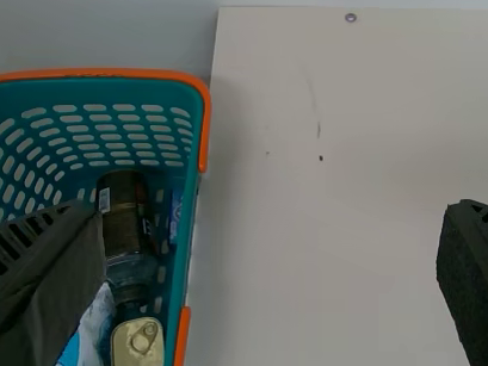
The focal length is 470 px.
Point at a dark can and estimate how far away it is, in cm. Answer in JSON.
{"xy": [124, 206], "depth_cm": 55.3}
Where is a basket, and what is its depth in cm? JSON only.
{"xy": [18, 144], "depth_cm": 53.8}
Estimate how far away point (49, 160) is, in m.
0.585
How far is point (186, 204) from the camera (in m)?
0.417
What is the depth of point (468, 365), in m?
0.409
